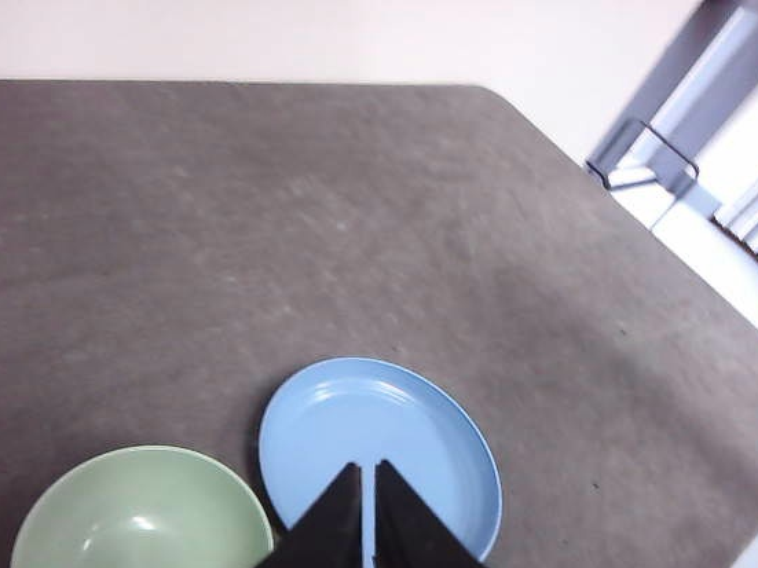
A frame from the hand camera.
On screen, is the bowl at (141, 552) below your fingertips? Yes.
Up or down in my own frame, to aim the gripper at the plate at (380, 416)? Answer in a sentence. In the end effector's frame, pointing straight at the plate at (380, 416) requires the gripper to move down.
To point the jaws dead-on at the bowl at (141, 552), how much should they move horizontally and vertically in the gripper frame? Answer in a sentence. Aligning the claw with the bowl at (141, 552) in the gripper's own frame takes 5.7in to the left and 7.8in down.
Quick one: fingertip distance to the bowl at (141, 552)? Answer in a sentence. The bowl at (141, 552) sits 12.9in from the gripper's fingertips.
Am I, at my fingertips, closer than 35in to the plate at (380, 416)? Yes.
